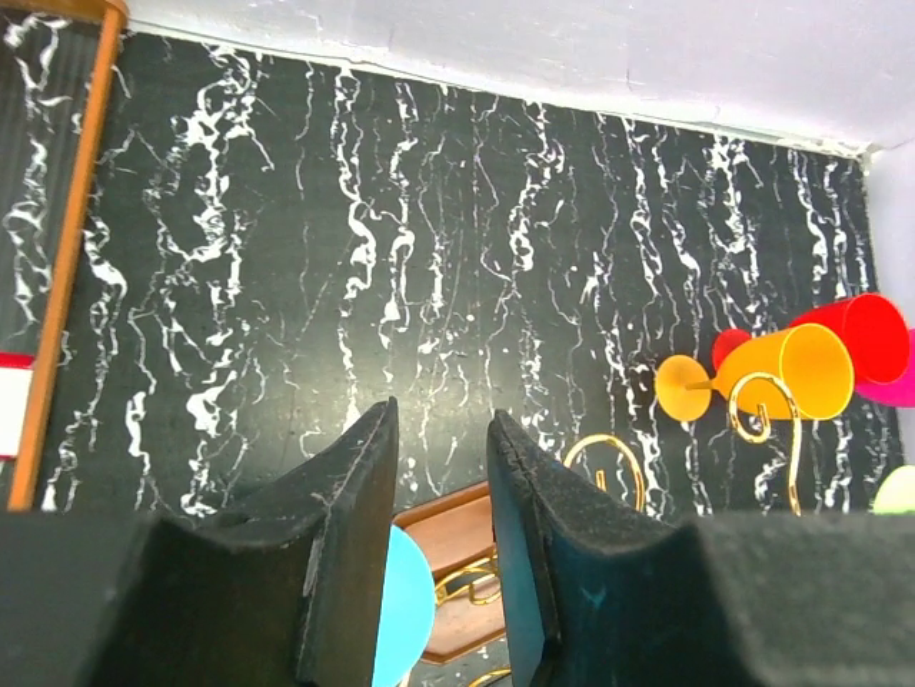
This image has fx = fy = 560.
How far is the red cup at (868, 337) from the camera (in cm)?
49.7
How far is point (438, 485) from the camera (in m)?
0.525
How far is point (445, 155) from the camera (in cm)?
58.5
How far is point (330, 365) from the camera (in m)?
0.513
